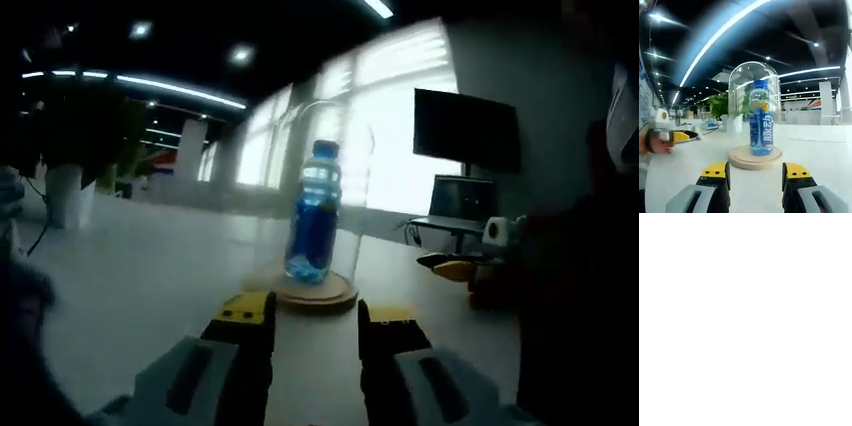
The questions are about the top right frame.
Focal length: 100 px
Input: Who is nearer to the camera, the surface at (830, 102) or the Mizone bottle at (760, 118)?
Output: the Mizone bottle at (760, 118)
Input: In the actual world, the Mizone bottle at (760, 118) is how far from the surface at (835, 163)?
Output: 0.23 metres
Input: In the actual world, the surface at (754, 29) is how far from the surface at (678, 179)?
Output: 2.84 metres
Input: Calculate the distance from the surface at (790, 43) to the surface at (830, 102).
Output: 3.19 metres
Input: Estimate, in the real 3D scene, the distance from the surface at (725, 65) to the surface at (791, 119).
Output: 3.25 metres
